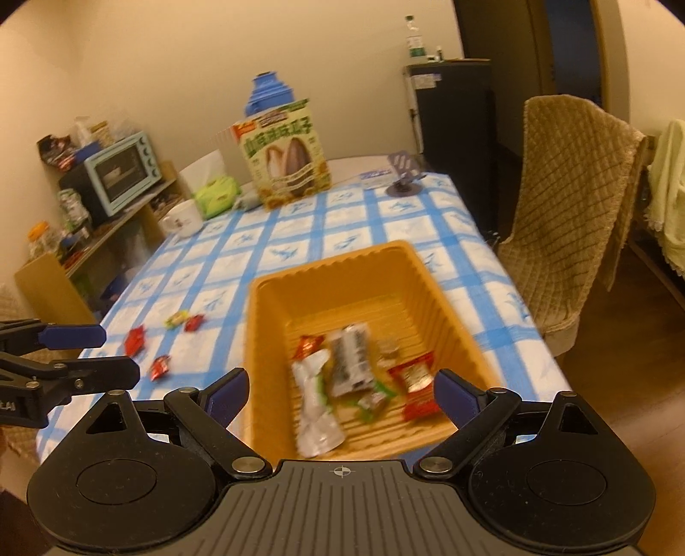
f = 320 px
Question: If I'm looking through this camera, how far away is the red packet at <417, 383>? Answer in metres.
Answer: Around 0.284 m

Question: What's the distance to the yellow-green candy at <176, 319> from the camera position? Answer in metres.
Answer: Around 0.489 m

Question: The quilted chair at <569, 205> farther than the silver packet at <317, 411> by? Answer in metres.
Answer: Around 0.368 m

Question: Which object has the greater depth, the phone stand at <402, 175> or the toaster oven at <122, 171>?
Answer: The toaster oven

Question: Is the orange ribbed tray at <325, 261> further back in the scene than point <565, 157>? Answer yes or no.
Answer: No

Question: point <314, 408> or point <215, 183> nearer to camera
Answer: Point <314, 408>

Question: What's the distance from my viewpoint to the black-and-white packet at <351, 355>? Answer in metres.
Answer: Around 0.332 m

